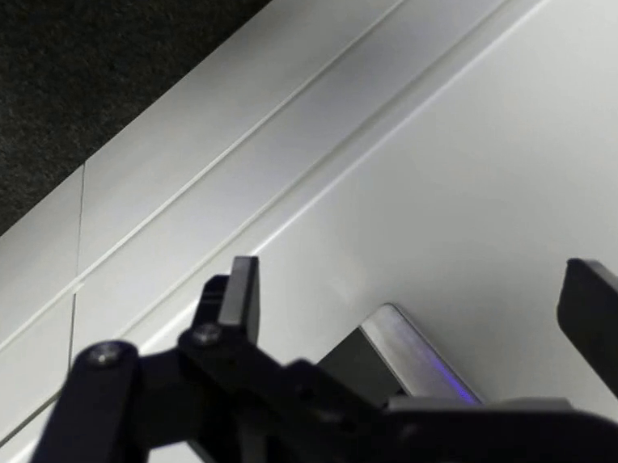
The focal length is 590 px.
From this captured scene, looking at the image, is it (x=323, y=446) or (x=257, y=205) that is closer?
(x=323, y=446)

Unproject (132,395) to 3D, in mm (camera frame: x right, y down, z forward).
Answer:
(-30, 27, 101)

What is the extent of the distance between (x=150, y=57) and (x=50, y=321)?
2.296 ft

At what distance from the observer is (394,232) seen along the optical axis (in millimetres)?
547

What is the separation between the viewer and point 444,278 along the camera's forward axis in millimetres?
581

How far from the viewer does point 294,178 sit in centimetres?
55.6

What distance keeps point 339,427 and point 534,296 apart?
0.583m

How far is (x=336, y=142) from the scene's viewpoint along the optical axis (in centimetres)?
55.5

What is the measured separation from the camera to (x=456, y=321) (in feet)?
1.984

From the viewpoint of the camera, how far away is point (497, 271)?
596 millimetres

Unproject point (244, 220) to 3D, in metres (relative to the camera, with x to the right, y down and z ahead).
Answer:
(-0.061, -0.010, 0.558)

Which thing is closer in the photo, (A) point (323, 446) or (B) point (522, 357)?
(A) point (323, 446)

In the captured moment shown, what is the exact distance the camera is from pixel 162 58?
121.8 centimetres

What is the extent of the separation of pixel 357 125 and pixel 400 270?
0.468 feet

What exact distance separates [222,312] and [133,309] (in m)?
0.478

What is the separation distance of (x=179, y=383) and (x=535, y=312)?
58.3 centimetres

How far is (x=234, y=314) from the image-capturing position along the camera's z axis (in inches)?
5.01

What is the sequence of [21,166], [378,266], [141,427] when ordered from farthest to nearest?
1. [21,166]
2. [378,266]
3. [141,427]

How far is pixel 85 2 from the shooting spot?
3.688 ft

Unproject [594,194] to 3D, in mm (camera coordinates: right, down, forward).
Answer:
(287, -38, 594)

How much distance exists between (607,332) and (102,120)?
1221mm

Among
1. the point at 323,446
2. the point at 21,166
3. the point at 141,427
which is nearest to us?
the point at 323,446
